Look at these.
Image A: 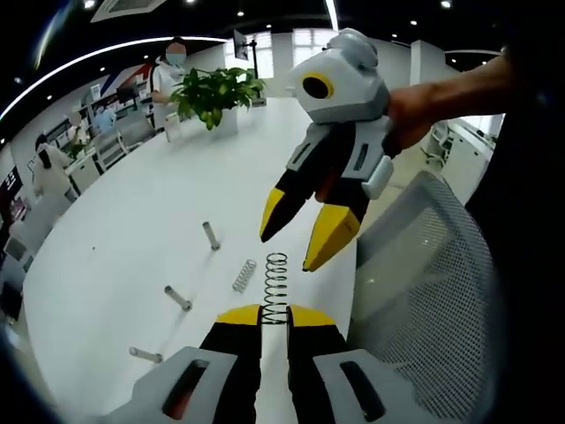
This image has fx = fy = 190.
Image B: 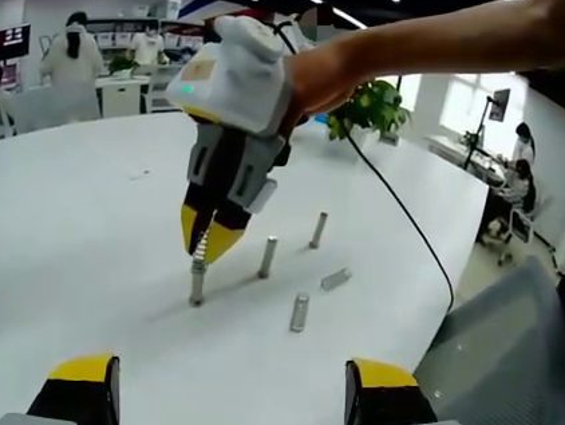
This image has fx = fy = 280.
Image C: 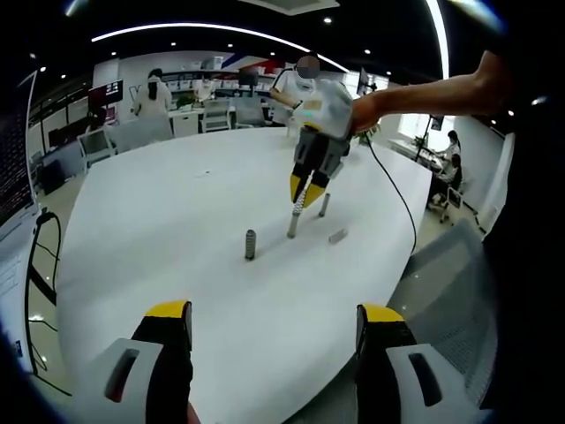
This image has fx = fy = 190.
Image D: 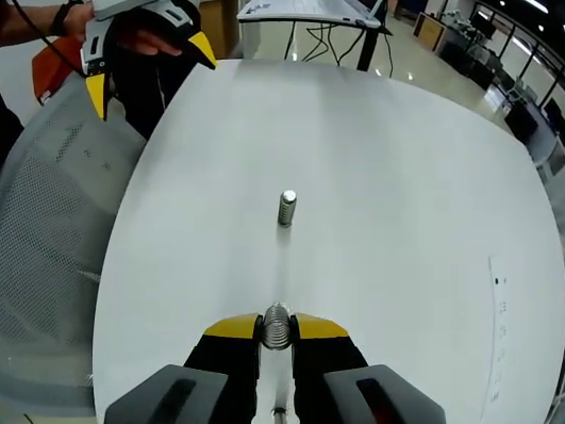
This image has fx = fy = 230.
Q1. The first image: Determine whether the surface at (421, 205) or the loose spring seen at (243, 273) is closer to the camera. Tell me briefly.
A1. The surface at (421, 205) is closer.

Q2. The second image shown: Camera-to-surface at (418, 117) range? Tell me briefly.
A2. Around 489.9 cm.

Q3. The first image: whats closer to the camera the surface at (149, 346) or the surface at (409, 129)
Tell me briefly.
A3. The surface at (409, 129) is closer.

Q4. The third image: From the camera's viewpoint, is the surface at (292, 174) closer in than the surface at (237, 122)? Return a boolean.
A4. true

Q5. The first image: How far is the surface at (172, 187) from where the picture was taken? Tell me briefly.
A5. The surface at (172, 187) sits about 46.2 cm away.

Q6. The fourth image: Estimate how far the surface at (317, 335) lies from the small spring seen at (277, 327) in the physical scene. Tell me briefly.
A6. I'd say 2.8 cm.

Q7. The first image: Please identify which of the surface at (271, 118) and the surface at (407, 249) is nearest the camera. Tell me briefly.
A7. Going with the surface at (407, 249).

